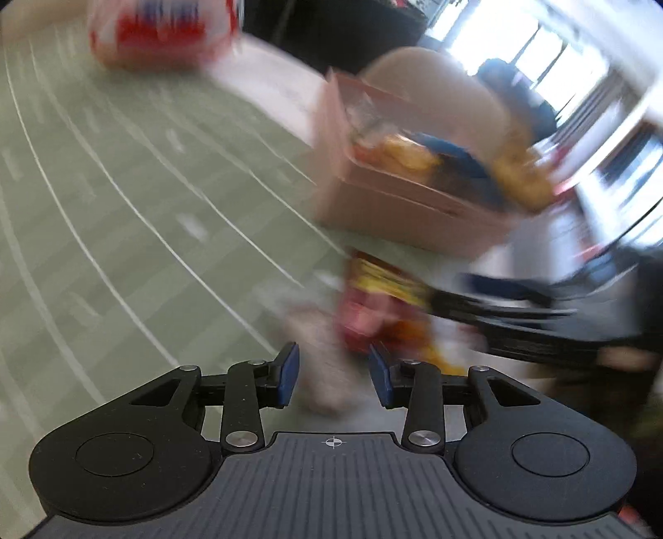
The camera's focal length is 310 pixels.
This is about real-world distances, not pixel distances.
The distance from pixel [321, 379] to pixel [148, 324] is 114mm.
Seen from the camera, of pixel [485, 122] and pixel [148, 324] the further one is pixel [485, 122].
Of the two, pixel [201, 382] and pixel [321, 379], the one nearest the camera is pixel [201, 382].
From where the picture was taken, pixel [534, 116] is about 1686mm away.
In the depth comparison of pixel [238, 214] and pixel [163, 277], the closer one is pixel [163, 277].
